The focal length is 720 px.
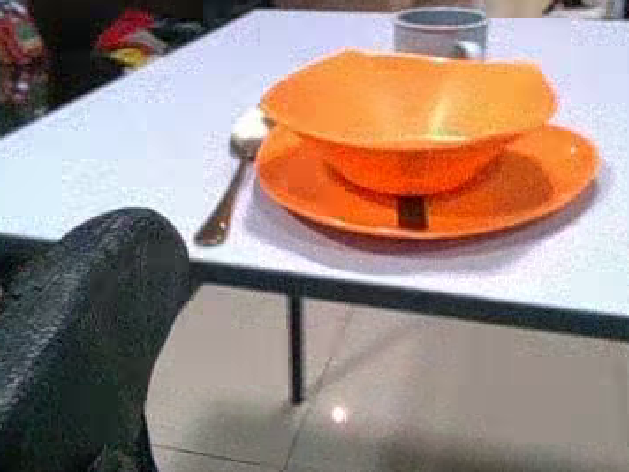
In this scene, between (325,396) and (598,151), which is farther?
(325,396)

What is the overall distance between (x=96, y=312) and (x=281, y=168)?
0.40m

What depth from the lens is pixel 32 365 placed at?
66mm

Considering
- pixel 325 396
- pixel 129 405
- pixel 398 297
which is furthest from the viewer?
pixel 325 396

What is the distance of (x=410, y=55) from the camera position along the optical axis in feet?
1.73

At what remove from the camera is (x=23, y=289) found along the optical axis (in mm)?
74

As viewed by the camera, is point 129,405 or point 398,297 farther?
point 398,297

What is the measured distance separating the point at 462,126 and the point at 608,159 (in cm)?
10.5

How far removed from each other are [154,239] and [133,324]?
0.01 metres

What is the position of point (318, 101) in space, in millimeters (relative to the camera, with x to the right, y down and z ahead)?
(3, -92, 490)

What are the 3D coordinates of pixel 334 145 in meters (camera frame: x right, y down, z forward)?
(0.012, -0.051, 0.402)

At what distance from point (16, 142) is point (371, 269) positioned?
0.35m

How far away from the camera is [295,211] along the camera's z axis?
1.492ft

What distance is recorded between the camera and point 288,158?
0.48m

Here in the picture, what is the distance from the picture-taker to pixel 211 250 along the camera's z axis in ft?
1.36

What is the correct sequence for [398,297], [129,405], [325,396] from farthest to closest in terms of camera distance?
[325,396] > [398,297] > [129,405]

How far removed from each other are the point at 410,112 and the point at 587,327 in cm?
21.9

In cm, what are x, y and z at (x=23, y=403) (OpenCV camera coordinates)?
(-2.5, 1.4, 6.3)

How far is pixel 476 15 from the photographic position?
0.59m

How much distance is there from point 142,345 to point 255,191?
0.39 m

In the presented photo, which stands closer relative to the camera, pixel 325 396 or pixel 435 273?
pixel 435 273

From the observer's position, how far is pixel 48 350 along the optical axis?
2.67 inches

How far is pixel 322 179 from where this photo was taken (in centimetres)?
46.6
